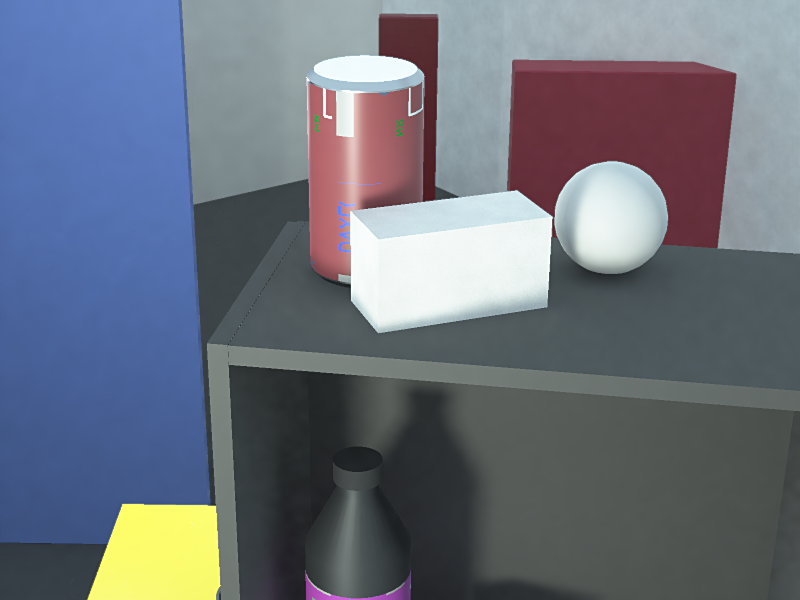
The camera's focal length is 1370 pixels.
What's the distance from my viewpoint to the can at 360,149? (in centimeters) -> 75.3
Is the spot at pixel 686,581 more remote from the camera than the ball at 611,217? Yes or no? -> Yes.
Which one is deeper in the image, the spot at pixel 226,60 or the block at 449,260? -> spot at pixel 226,60
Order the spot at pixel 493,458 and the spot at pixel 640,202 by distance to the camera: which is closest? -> spot at pixel 640,202
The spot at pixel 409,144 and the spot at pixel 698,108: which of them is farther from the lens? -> spot at pixel 698,108
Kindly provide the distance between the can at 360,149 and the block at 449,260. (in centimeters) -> 8.0
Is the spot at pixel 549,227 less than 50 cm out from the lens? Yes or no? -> No.
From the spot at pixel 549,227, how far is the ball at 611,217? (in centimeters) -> 4.5
